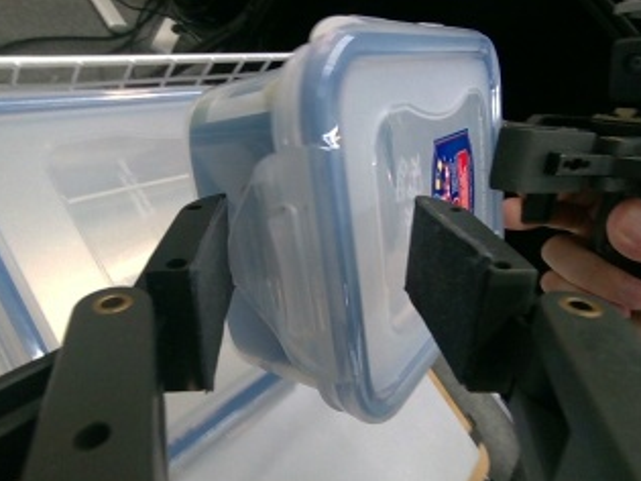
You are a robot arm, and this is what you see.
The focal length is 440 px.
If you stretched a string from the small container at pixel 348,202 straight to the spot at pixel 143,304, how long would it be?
about 55 mm

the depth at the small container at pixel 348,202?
about 108 mm

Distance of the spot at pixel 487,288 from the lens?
about 80 mm

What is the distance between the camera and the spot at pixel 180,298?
about 79 mm

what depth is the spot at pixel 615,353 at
about 65 mm

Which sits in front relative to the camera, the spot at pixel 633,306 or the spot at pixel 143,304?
the spot at pixel 143,304

